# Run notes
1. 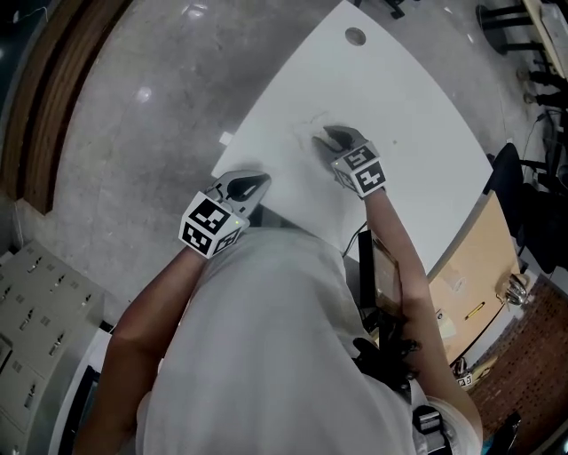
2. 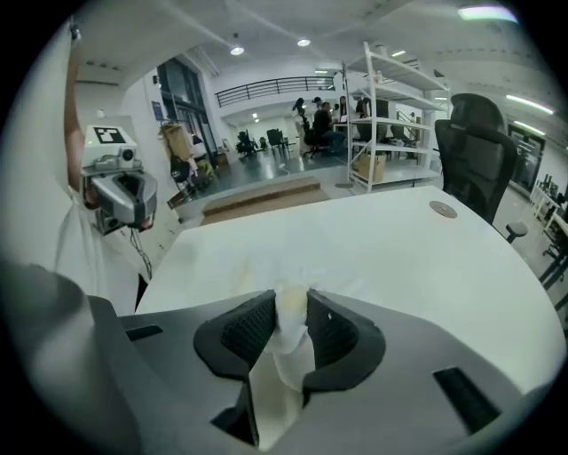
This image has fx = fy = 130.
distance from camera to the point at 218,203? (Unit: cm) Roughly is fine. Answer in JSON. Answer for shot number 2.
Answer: {"result_cm": 202}
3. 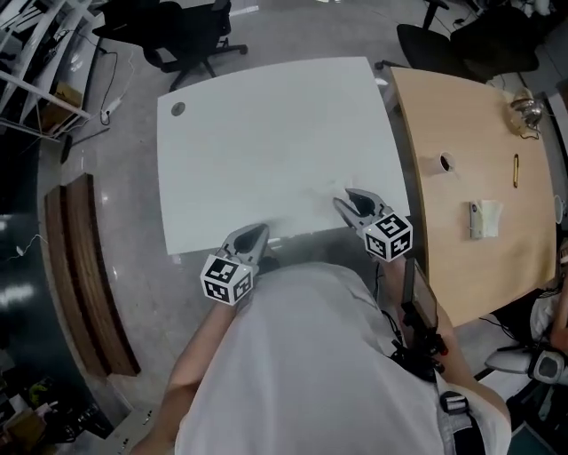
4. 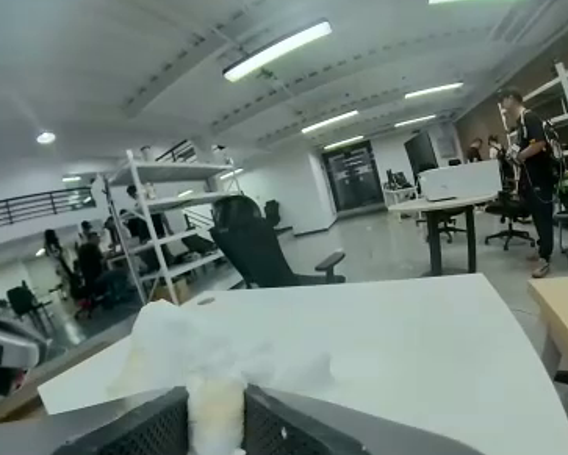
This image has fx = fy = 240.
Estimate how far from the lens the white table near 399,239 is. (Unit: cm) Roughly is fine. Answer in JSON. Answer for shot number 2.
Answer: {"result_cm": 14}
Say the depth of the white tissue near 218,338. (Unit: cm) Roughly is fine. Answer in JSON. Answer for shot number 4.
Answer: {"result_cm": 12}
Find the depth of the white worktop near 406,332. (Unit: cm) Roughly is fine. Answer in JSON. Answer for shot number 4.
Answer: {"result_cm": 33}
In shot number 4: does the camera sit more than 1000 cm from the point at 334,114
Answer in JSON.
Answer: {"result": false}
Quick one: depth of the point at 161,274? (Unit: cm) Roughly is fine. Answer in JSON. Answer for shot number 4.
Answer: {"result_cm": 216}
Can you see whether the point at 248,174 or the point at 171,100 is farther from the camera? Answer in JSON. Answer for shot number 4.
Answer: {"result": "point at 248,174"}
